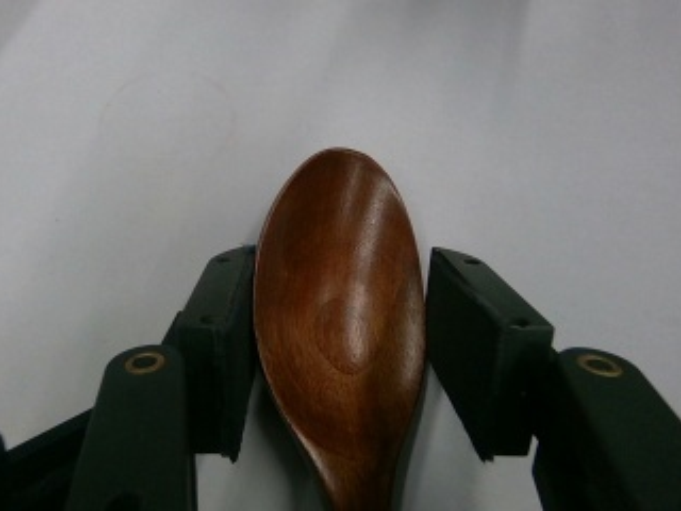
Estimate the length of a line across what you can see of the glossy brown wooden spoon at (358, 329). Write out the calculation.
Physical size ≈ 3.1 cm
Opposite edges: (256, 333), (422, 327)
Size in the image = √((422 - 256)² + (333 - 327)²) = 166 px
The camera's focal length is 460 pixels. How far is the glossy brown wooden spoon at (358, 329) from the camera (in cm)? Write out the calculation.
Depth = focal length × physical size / size in the image = 460 × 3.1 / 166 = 8.6 cm
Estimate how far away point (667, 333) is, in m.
0.11
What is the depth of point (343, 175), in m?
0.10
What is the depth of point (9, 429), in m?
0.10
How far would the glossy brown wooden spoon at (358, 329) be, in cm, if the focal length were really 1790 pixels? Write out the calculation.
Depth = focal length × physical size / size in the image = 1790 × 3.1 / 166 = 33.4 cm
